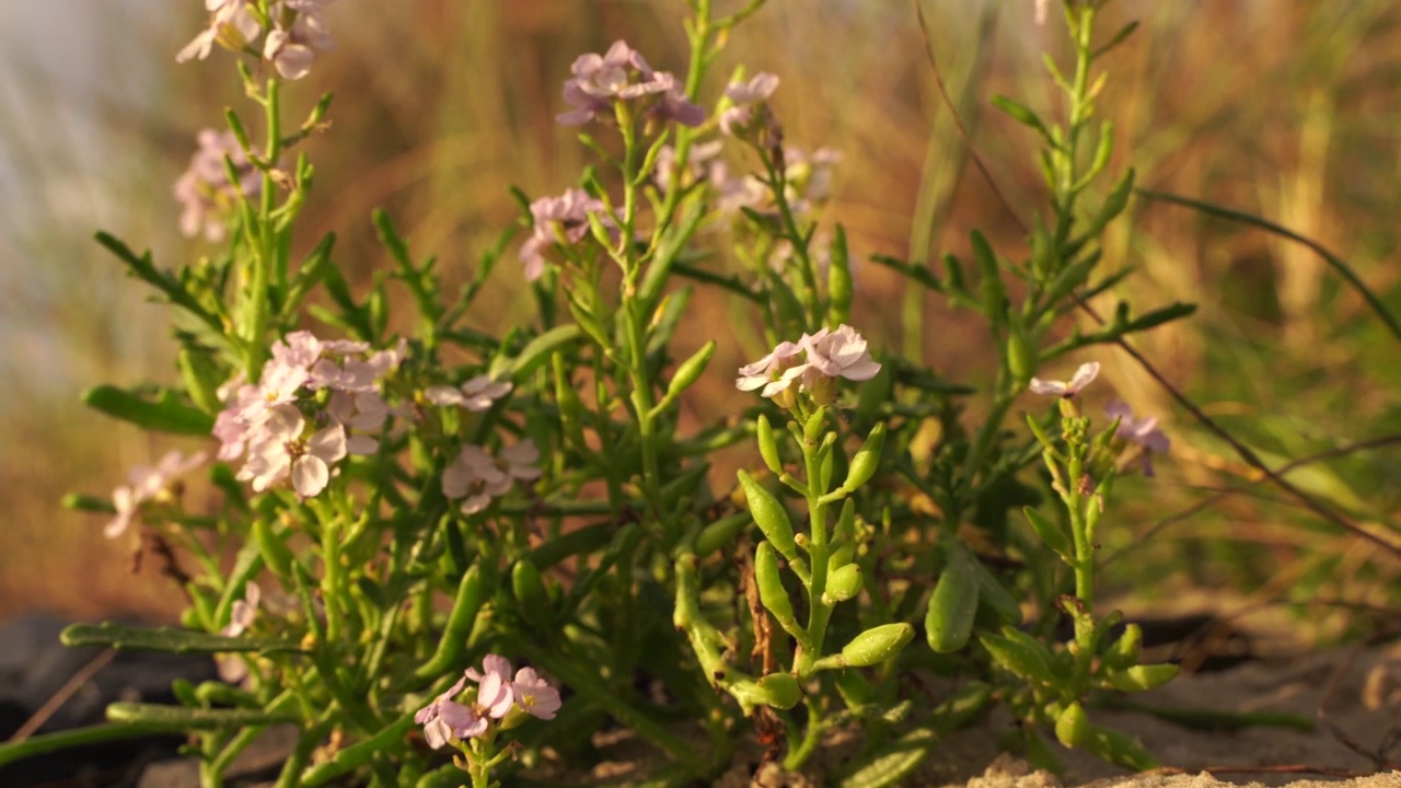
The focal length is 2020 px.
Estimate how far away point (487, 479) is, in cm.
36.5
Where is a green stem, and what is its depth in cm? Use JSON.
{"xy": [264, 234], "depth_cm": 36.7}
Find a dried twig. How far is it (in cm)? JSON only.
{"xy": [64, 694], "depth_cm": 44.5}
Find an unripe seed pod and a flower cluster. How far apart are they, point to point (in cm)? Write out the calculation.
Unripe seed pod: at (770, 517), depth ≈ 32.0 cm
Flower cluster: at (304, 412), depth ≈ 34.2 cm
Gap across the image ≈ 8.0 cm
Depth gap = 34.2 - 32.0 = 2.2 cm
Straight-line distance = √(gap across the image² + depth gap²) = √(8.0² + 2.2²) = 8.3 cm
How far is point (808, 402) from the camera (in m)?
0.320
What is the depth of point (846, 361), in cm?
31.1
